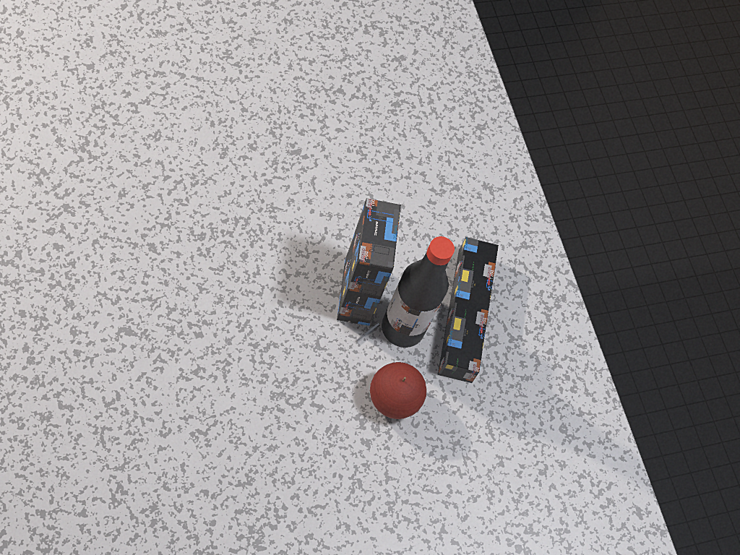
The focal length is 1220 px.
[request] Next, the distance between the surface at column 657, row 35 and the box @ column 368, row 261. Give it in m. A rough figure will do. Tell me briefly.
[reply] Around 1.9 m, point to point.
[request] Check which of the bottle @ column 418, row 295 and the surface at column 657, row 35 is farther from the camera. Tell me briefly.
[reply] The surface at column 657, row 35 is farther.
[request] How far off is the surface at column 566, row 241 from whoever took this picture, in m? A rough figure will do. Tell me briefly.
[reply] Its depth is about 2.8 m.
[request] How far off is the box @ column 368, row 261 from whoever took this picture, in m? A rough figure will do. Tell me briefly.
[reply] Roughly 1.5 m from the viewpoint.
[request] how far is the bottle @ column 418, row 295 from the surface at column 19, row 426 in real life
Give it in m. A rough figure will do. Tell me briefly.
[reply] roughly 0.5 m
[request] From the camera, how far is the surface at column 479, row 282, in m? A rough figure will do. Tell me briefly.
[reply] Approximately 1.7 m.
